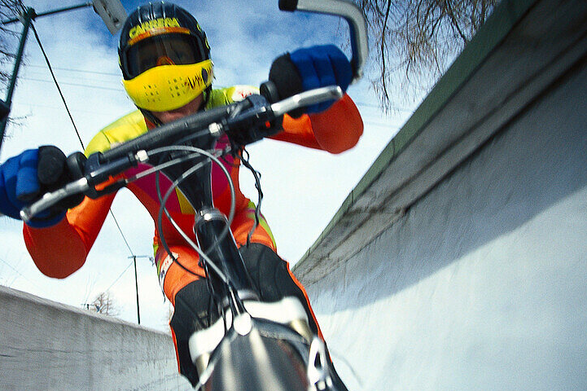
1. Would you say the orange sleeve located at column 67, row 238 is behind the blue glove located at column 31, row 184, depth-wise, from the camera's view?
yes
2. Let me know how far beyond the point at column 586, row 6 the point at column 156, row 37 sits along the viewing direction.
230 mm
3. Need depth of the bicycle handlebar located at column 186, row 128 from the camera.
741 mm
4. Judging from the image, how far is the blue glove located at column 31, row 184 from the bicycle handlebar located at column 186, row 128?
235 mm
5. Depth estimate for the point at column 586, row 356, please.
685 mm
